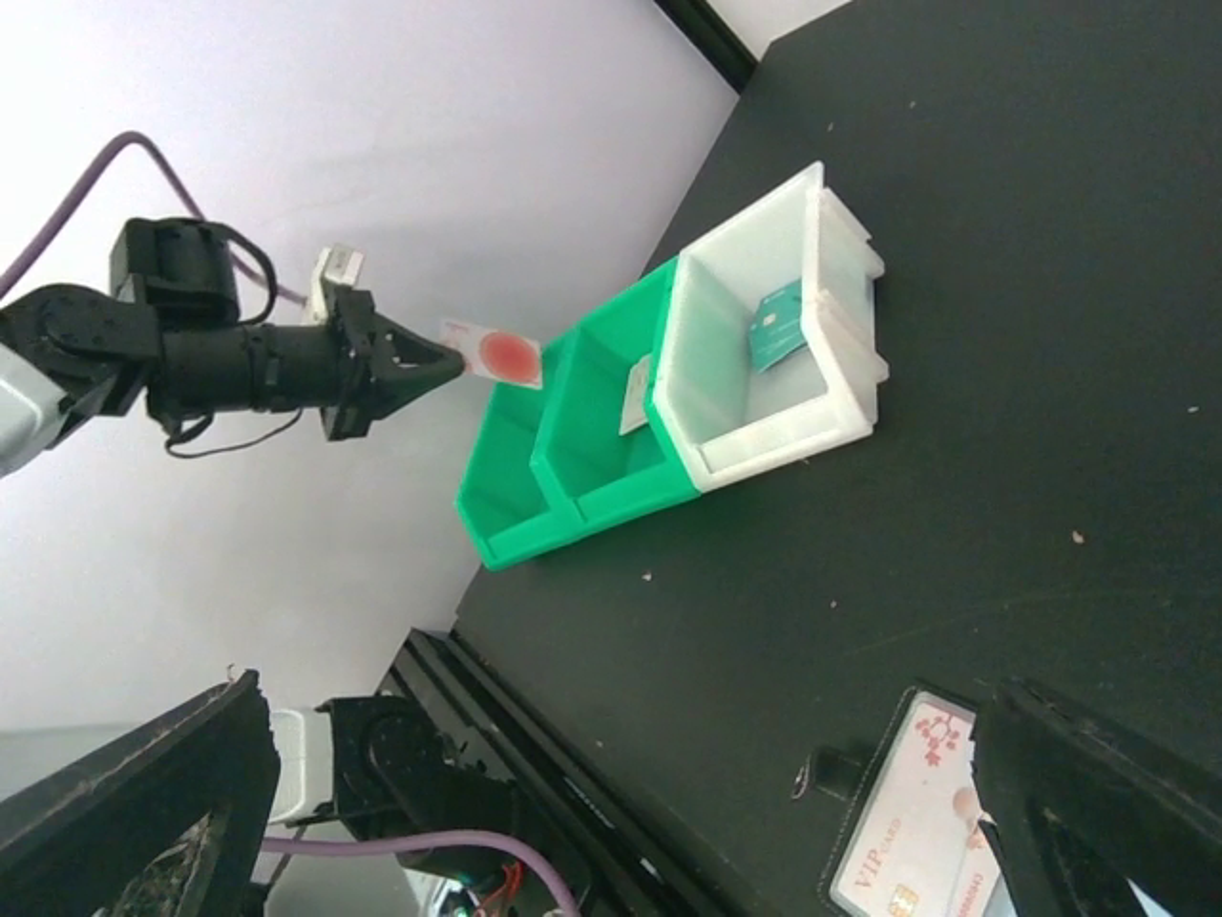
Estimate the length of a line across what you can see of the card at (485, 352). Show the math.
Actual span ≈ 8.3 cm
Edges: (442, 342), (540, 365)
Span in pixels = √((540 - 442)² + (365 - 342)²) = 101 px
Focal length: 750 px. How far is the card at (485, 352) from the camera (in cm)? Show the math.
Depth = focal length · actual span / span in pixels = 750 · 8.3 / 101 = 61.6 cm
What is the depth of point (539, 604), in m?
0.611
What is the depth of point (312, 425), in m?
0.689
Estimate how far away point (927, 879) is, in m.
0.283
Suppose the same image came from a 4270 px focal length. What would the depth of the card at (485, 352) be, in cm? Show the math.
Depth = focal length · actual span / span in pixels = 4270 · 8.3 / 101 = 350.9 cm
